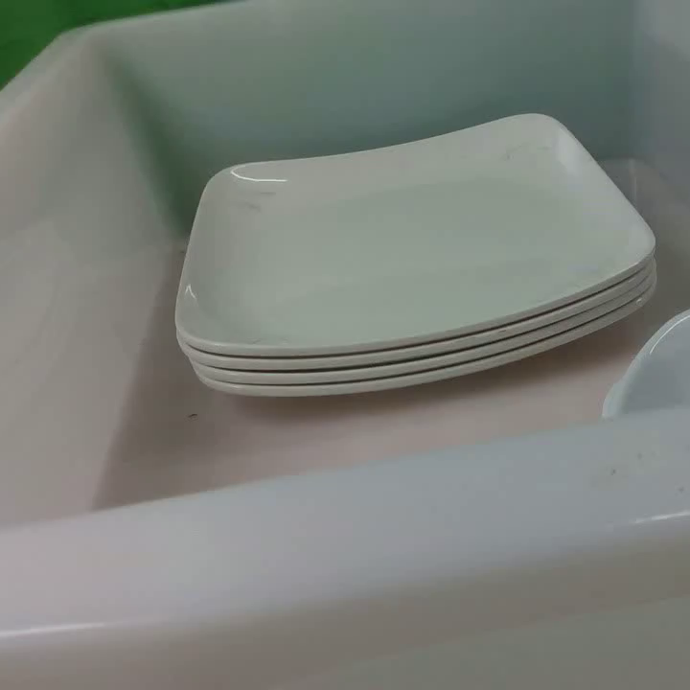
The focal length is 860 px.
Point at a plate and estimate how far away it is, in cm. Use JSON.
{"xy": [425, 241], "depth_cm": 47.9}
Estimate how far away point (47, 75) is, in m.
0.45
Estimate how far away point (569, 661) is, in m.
0.15
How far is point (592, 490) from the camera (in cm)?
14.3
